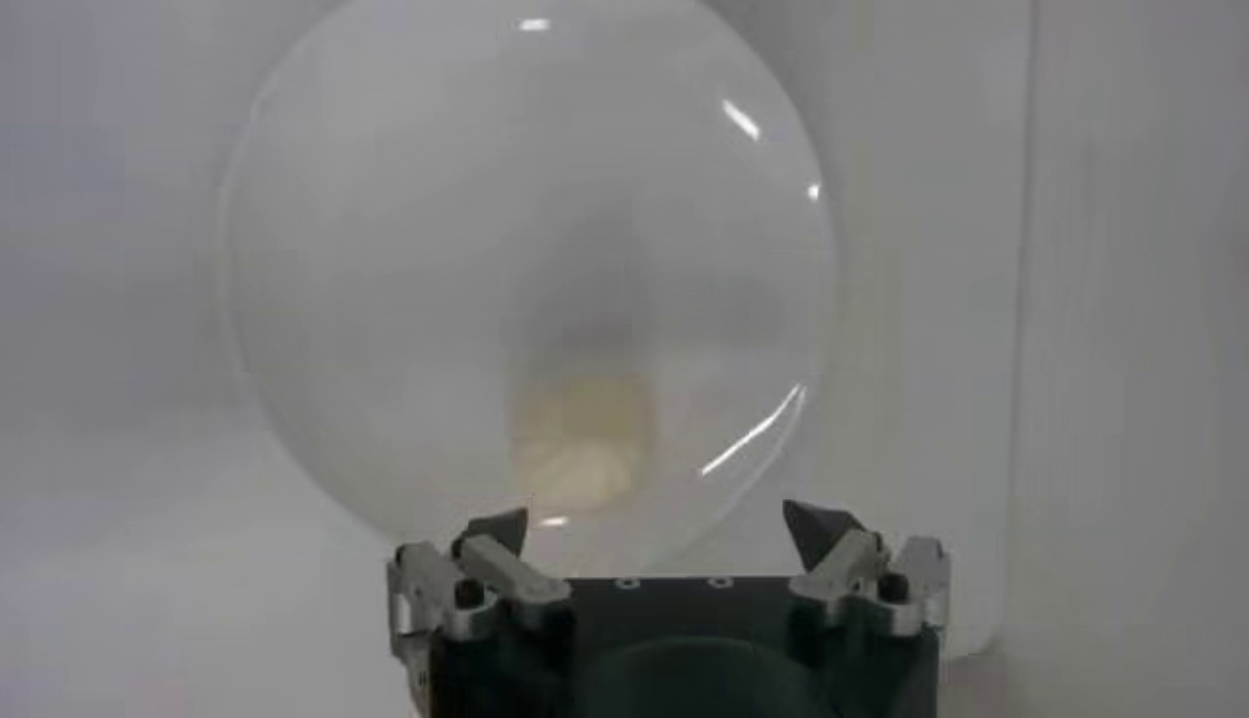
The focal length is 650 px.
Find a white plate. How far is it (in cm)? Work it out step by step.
Pixel: (393, 293)
Endpoints: (233, 287), (832, 287)
Span in the image = 832 - 233 = 599 px
Real span: about 31.3 cm
Distance = focal length * real span / span in the image = 650 * 31.3 / 599 = 34.0 cm
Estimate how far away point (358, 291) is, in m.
0.315
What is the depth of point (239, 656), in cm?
32.1
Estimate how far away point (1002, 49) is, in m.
0.414
